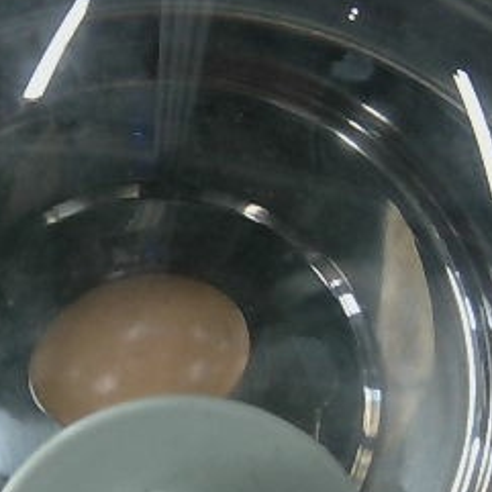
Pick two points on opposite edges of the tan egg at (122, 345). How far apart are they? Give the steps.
True size ≈ 6.2 cm
Opposite edges: (28, 363), (245, 323)
Apparent size = √((245 − 28)² + (363 − 323)²) = 221 px
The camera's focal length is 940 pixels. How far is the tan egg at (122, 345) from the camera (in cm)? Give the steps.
Distance = focal length × true size / apparent size = 940 × 6.2 / 221 = 26.4 cm
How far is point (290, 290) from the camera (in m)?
0.281
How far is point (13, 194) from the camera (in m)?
0.258
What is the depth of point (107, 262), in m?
0.275
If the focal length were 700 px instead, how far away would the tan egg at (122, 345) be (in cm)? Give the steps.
Distance = focal length × true size / apparent size = 700 × 6.2 / 221 = 19.6 cm
